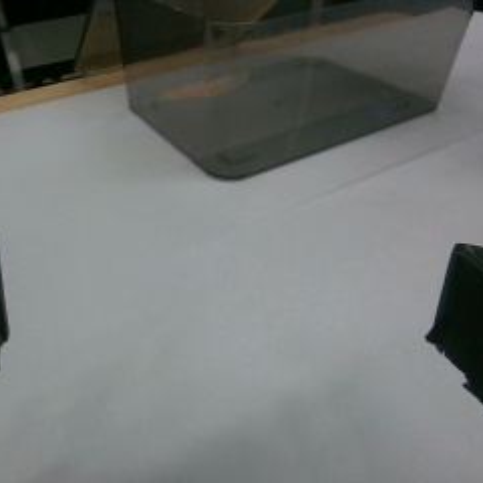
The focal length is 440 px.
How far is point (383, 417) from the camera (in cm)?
16.6
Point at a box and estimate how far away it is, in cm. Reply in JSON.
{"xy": [266, 79], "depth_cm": 25.9}
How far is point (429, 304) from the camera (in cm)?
20.7
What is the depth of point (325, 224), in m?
0.256
